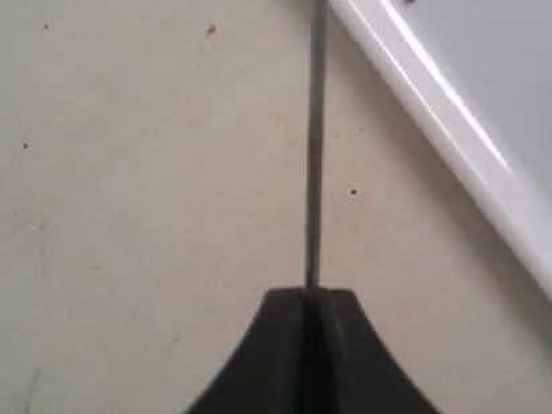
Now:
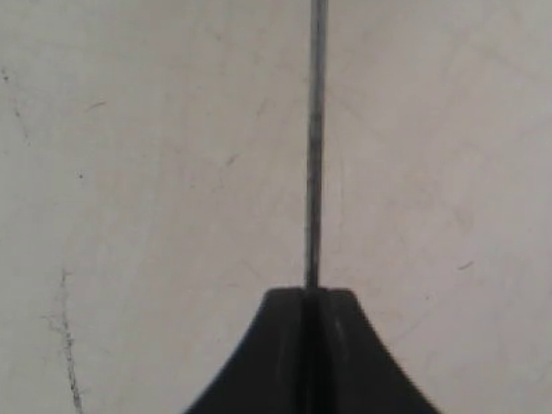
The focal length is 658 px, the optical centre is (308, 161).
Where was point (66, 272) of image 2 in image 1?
[39, 373]
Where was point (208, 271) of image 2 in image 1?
[138, 410]
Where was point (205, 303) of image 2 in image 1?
out of view
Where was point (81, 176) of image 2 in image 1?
[71, 310]
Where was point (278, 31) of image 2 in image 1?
[235, 262]
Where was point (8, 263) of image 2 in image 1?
[2, 351]
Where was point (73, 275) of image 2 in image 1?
[43, 377]
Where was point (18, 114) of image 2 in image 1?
[42, 254]
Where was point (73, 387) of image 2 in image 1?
out of view
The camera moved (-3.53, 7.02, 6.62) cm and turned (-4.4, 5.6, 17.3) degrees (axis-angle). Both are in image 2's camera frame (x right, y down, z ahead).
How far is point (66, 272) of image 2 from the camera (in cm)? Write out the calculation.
Match in image 1: (39, 373)
Lens distortion: small
Corrected for the turn = (39, 373) rotated by (4.4, -5.6, -17.3) degrees = (40, 407)
Shift in y = 407 - 272 = 135 px
Pixels from centre = 407 - 161 = 246 px
Depth = (focal length * move down - pixels from centre * move ahead) / shift = (658 * 7.02 - 246 * 6.62) / 135 = (4619.16 - 1628.52) / 135 = 2990.64 / 135 = 22.2 cm
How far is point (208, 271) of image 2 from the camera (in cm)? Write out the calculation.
Match in image 1: (138, 410)
Lens distortion: small
Corrected for the turn = (138, 410) rotated by (4.4, -5.6, -17.3) degrees = (149, 408)
Shift in y = 408 - 271 = 137 px
Pixels from centre = 408 - 161 = 247 px
Depth = (focal length * move down - pixels from centre * move ahead) / shift = (658 * 7.02 - 247 * 6.62) / 137 = (4619.16 - 1635.14) / 137 = 2984.02 / 137 = 21.8 cm
